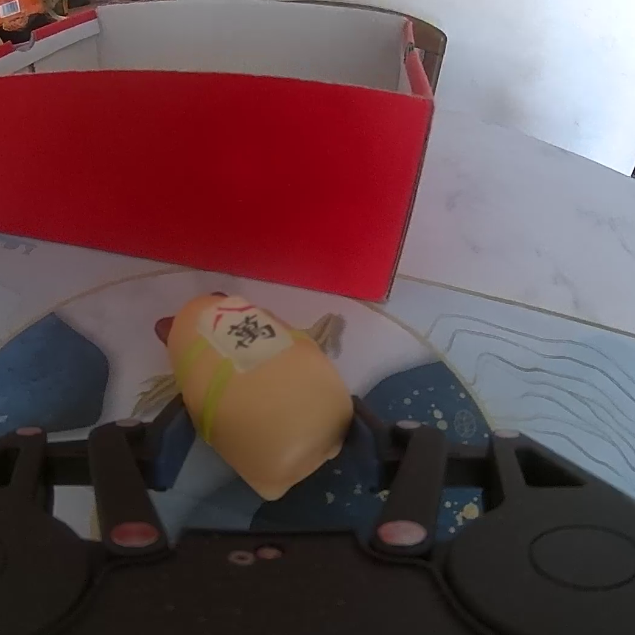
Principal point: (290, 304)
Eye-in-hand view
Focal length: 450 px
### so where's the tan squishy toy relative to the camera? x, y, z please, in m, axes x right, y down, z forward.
(-0.001, 0.025, 0.113)

